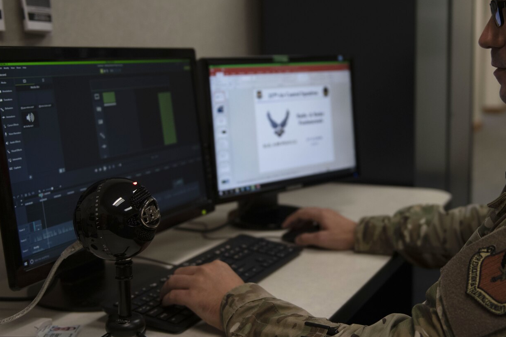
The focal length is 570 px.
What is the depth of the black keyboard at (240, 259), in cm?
114.8
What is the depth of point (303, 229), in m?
1.40
